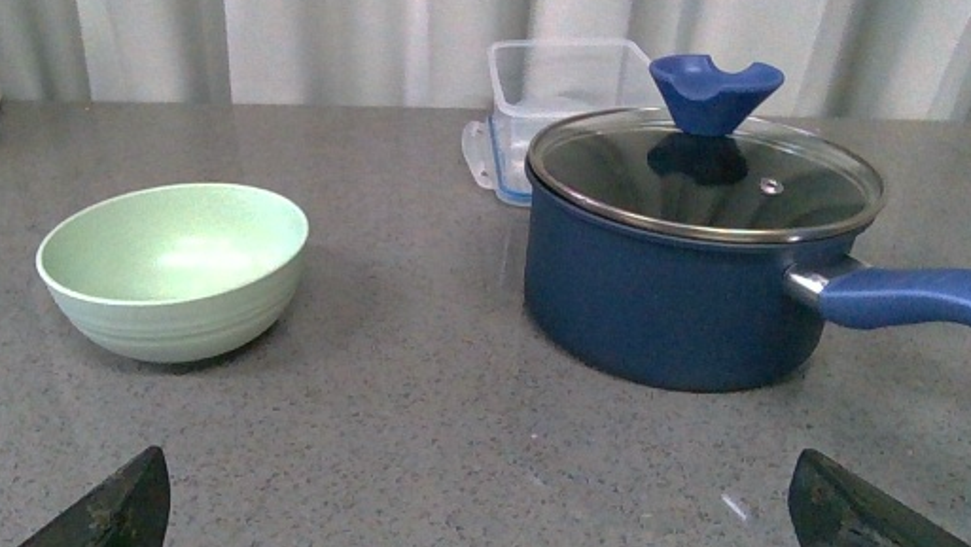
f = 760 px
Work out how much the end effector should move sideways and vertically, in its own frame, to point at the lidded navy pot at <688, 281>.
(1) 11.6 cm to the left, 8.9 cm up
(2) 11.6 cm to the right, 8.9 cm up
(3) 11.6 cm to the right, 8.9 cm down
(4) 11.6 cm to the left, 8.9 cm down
(3) 11.6 cm to the right, 8.9 cm down
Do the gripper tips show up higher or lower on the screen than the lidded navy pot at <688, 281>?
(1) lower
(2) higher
(1) lower
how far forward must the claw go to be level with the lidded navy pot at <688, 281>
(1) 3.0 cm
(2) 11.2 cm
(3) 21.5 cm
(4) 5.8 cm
(3) 21.5 cm
